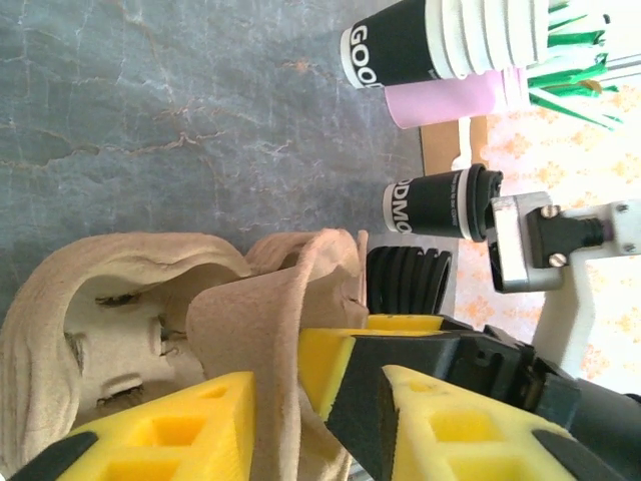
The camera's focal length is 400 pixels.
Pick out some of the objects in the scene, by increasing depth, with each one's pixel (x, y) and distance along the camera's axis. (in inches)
1. black paper cup: [389, 46]; 14.4 in
2. black cup lid: [483, 185]; 16.3 in
3. black paper cup: [456, 203]; 16.6 in
4. pink cup: [437, 101]; 18.4 in
5. brown cardboard box: [441, 141]; 22.8 in

